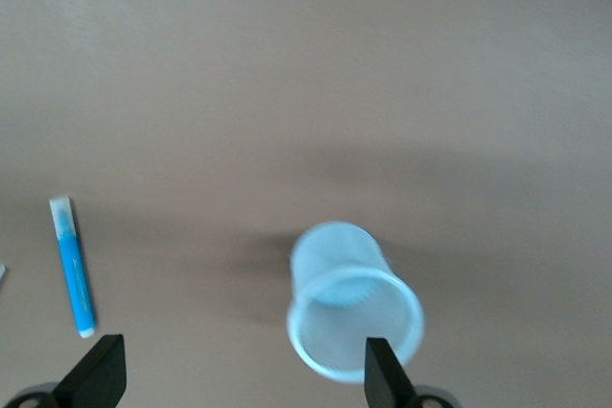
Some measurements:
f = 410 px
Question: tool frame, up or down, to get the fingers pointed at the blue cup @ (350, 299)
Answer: down

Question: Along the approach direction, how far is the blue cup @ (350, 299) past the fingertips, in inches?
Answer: 8.0 in

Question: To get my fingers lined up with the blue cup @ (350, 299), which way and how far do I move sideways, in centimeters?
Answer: 8.0 cm right

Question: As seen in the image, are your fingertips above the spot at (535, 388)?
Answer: yes

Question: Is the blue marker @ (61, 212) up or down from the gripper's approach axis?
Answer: up

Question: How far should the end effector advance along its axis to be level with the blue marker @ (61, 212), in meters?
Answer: 0.197 m

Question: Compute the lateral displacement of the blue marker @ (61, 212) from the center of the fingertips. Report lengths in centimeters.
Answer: 17.5 cm left

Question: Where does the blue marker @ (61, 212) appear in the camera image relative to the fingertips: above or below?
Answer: above

